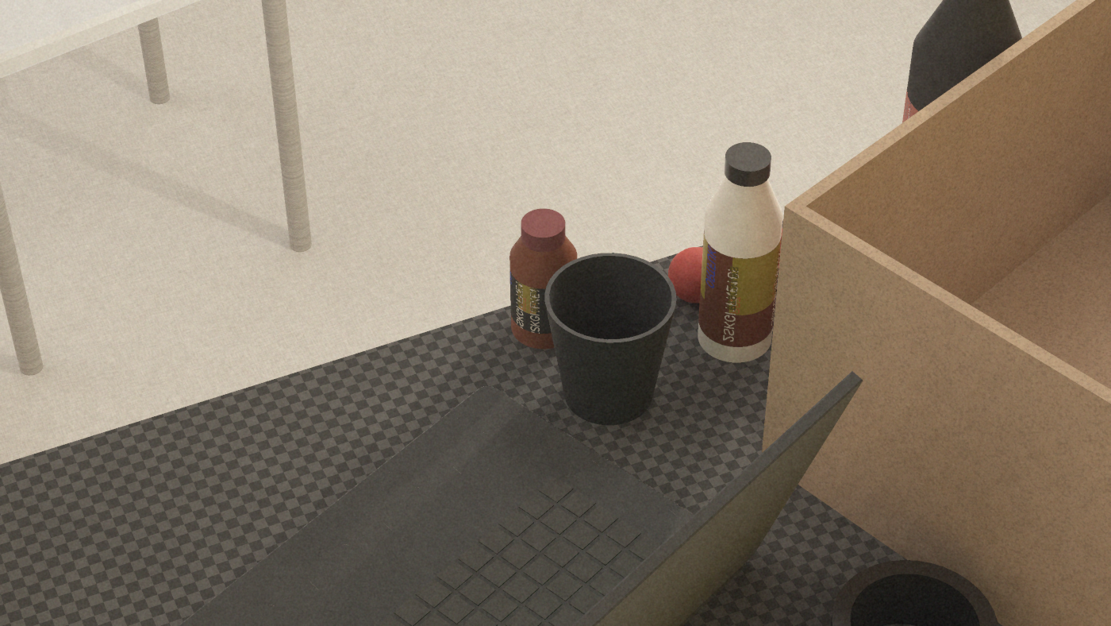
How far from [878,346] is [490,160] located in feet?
5.450

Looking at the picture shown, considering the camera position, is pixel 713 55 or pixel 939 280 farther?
pixel 713 55

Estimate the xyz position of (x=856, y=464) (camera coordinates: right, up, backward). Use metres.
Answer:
(0.189, -0.095, -1.352)

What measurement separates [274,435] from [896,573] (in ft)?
1.400

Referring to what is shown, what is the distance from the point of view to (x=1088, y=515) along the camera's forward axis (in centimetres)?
121.5

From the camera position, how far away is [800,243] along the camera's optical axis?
4.206 ft

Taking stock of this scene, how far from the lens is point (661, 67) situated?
304.8 cm

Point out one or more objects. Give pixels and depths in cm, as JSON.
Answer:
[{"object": "bottle", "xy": [536, 273], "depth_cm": 145.6}]

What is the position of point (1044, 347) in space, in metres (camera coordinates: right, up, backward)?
(0.340, -0.024, -1.498)

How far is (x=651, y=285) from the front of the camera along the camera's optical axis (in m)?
1.437

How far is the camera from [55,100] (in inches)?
118.02

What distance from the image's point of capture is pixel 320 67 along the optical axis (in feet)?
10.013

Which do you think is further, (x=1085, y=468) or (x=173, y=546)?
(x=173, y=546)

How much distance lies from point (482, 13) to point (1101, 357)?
5.854ft

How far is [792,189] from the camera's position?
285.5 centimetres

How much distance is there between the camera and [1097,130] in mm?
1540

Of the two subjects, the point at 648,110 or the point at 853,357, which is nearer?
the point at 853,357

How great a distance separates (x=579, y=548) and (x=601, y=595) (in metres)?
0.040
